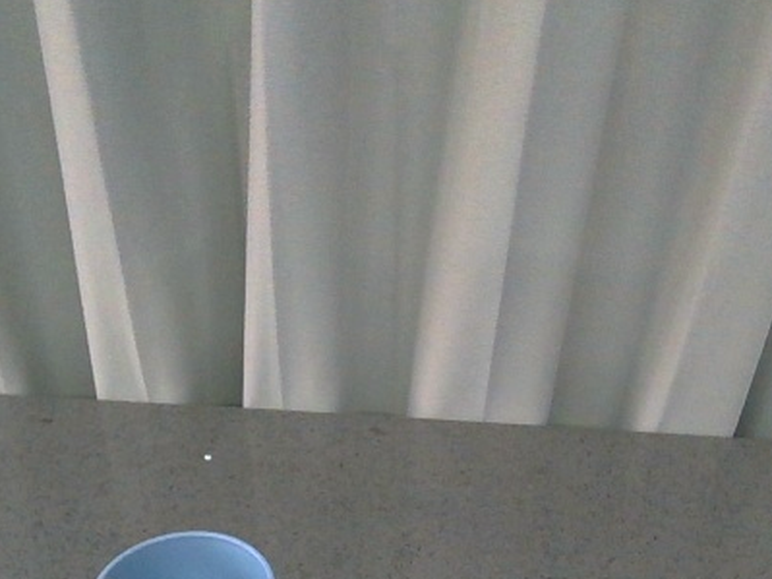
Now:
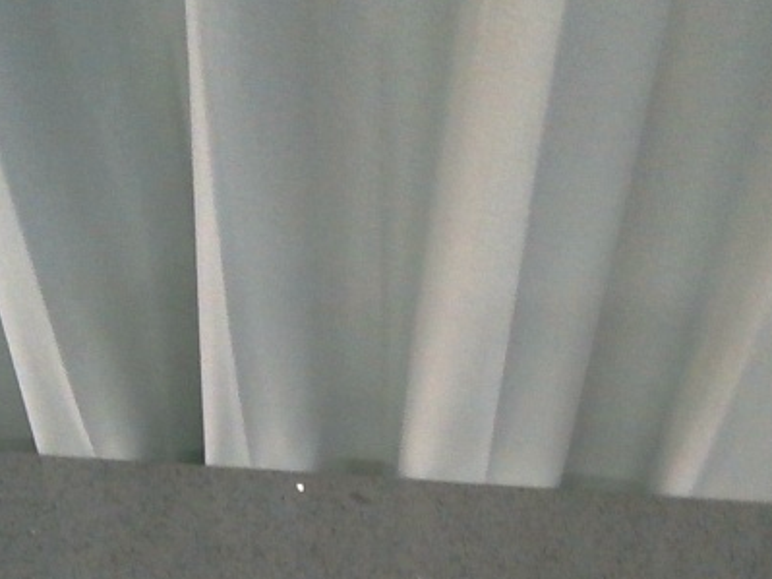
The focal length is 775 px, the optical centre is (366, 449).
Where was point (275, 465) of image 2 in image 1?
[304, 407]
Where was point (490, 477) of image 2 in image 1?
[487, 414]
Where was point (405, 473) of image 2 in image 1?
[415, 412]
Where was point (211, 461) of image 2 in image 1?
[249, 404]
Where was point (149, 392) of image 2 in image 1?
[197, 344]
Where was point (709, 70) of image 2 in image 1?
[658, 68]
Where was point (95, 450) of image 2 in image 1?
[148, 394]
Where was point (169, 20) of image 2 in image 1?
[231, 28]
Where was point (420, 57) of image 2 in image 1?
[432, 57]
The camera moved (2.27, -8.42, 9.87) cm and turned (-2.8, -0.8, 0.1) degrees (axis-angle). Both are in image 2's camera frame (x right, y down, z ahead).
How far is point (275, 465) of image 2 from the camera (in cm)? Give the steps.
In image 1: (304, 407)
Lens distortion: small
With the camera's turn undone = (304, 407) rotated by (2.8, 0.8, -0.1) degrees = (315, 369)
Shift in y = 369 − 465 = -96 px
Pixels from centre = 369 − 449 = -80 px
Depth = (focal length × move down − pixels from centre × move ahead) / shift = (775 × (-8.42) − (-80) × 9.87) / (-96) = (-6525.5 − (-789.6)) / (-96) = -5735.9 / (-96) = 59.7 cm
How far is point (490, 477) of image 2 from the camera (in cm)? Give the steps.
In image 1: (487, 414)
Lens distortion: small
With the camera's turn undone = (487, 414) rotated by (2.8, 0.8, -0.1) degrees = (498, 376)
Shift in y = 376 − 477 = -101 px
Pixels from centre = 376 − 449 = -73 px
Depth = (focal length × move down − pixels from centre × move ahead) / shift = (775 × (-8.42) − (-73) × 9.87) / (-101) = (-6525.5 − (-720.51)) / (-101) = -5804.99 / (-101) = 57.5 cm
